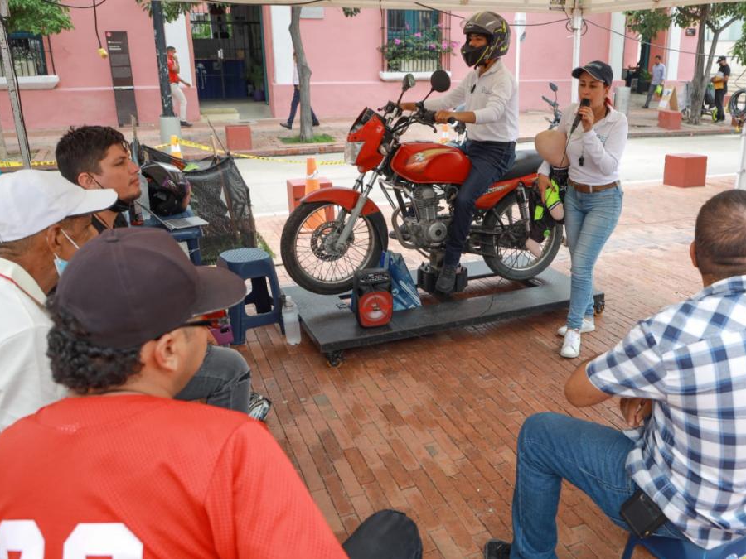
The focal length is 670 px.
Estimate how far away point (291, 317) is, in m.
4.492
